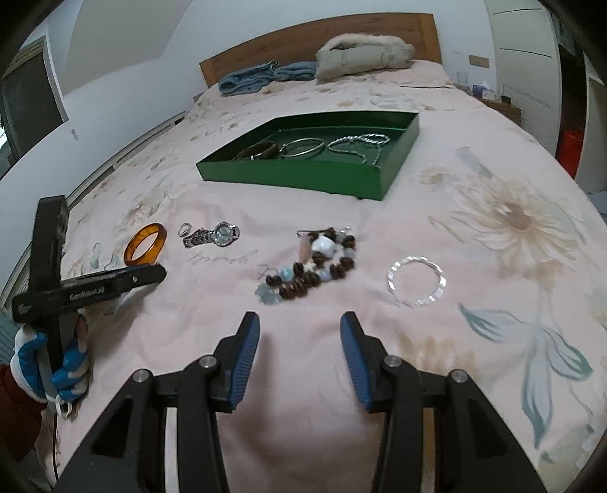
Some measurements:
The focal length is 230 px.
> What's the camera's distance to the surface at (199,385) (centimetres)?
6.3cm
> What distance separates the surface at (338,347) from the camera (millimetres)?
121mm
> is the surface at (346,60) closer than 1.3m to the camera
Yes
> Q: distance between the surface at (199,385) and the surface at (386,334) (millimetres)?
97mm
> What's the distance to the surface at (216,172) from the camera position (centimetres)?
31.4cm
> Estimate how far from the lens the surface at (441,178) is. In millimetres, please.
193mm
